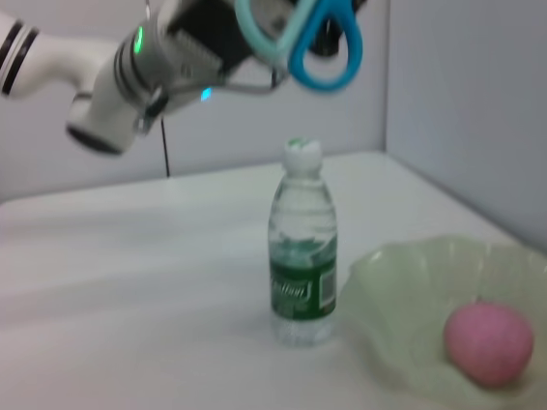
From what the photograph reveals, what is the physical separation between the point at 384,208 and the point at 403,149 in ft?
0.59

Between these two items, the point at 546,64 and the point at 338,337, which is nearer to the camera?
the point at 338,337

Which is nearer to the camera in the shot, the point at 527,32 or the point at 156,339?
the point at 156,339

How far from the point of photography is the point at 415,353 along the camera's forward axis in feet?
1.64

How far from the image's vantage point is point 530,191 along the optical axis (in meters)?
0.67

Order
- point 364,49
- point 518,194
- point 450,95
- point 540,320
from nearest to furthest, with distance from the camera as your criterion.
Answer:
point 540,320 < point 518,194 < point 450,95 < point 364,49

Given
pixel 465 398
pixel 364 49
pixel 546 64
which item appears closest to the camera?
pixel 465 398

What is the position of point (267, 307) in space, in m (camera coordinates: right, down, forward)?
(-0.006, 0.101, 0.573)

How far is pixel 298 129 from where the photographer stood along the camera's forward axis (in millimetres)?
939

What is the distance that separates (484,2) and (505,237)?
27.6cm

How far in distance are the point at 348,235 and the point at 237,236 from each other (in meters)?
0.14

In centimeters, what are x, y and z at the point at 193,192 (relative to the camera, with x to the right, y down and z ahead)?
(-11.4, -1.7, 84.0)

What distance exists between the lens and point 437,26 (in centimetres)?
77.6

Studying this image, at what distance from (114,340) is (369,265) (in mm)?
241

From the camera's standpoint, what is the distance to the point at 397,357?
495 millimetres

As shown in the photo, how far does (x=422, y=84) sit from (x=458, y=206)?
0.616ft

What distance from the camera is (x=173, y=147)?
0.90 meters

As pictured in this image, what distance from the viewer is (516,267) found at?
21.28 inches

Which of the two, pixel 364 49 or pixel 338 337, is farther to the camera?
pixel 364 49

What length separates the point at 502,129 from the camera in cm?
69.0

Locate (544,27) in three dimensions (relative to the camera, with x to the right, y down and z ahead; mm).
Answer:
(281, -184, 601)

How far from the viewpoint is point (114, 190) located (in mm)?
859
